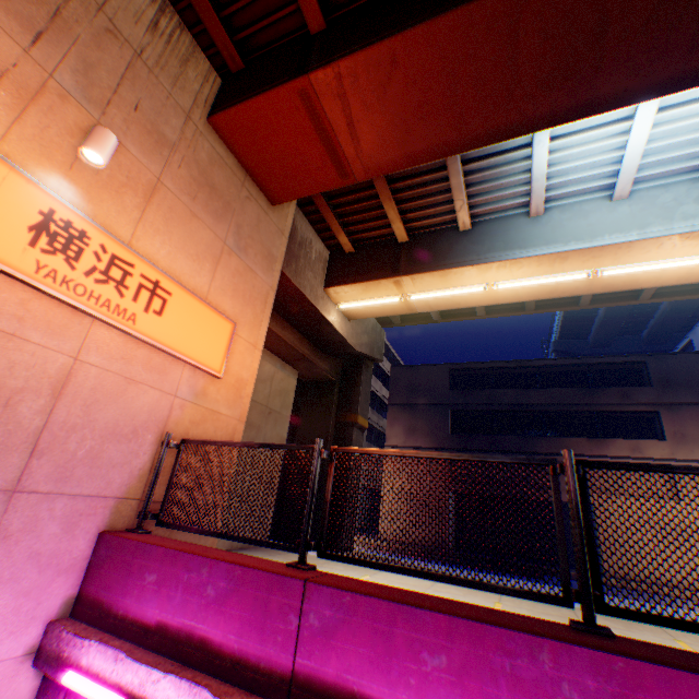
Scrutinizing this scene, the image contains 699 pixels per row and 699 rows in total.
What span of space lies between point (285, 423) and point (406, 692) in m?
10.9

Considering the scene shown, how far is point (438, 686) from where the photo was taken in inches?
97.3

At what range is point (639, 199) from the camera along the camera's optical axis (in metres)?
8.16

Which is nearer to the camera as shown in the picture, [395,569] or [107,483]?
[395,569]

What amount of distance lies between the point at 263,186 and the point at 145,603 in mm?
7368

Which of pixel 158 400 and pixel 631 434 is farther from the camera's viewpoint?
pixel 631 434

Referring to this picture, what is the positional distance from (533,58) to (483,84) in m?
0.69

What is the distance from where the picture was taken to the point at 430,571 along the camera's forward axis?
129 inches

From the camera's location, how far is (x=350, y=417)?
46.1 feet

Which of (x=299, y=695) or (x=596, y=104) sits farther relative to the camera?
(x=596, y=104)

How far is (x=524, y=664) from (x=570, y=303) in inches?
528

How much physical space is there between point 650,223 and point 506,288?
3307 millimetres

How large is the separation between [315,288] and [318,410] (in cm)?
580

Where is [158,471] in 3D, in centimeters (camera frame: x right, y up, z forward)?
(-267, -170, 489)

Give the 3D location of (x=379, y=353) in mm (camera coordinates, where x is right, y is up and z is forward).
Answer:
(1329, -169, 15461)

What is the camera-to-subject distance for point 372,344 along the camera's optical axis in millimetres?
14766

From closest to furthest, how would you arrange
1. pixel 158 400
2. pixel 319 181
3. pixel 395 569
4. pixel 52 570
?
1. pixel 395 569
2. pixel 52 570
3. pixel 158 400
4. pixel 319 181

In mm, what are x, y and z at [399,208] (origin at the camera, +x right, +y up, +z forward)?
(1367, 3892, 9617)

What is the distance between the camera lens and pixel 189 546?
13.0 ft

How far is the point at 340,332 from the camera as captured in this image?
39.0ft

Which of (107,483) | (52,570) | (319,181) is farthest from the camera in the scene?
(319,181)

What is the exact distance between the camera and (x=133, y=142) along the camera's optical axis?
16.6ft

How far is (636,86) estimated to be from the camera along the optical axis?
5.16 m
